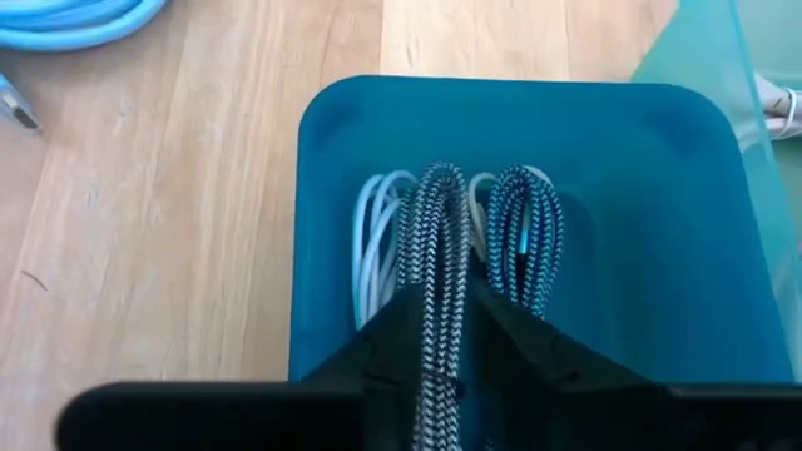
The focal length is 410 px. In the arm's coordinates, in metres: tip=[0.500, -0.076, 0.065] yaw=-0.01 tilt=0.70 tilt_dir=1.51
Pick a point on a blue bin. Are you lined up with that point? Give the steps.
Blue bin: pixel (627, 164)
Where the gripper would land if it went straight down: (434, 307)
Gap right in the image: about 0.075 m
Gap up in the image: about 0.055 m
Image right, in the arm's axes = (cos(yaw), sin(yaw)) = (cos(-0.01), sin(-0.01)) = (1.000, -0.010)
Image up, in the arm's axes = (-sin(yaw), cos(yaw)) = (0.010, 1.000)
Move = gap right * image right + gap up * image up = 0.075 * (1.000, -0.010) + 0.055 * (0.010, 1.000) = (0.076, 0.054) m
New position = tip + move = (0.500, -0.076) + (0.076, 0.054) = (0.576, -0.022) m
Distance to move = sqrt(0.076^2 + 0.054^2) = 0.093 m
Lined up (within 0.02 m)? 0.093 >= 0.02, so no
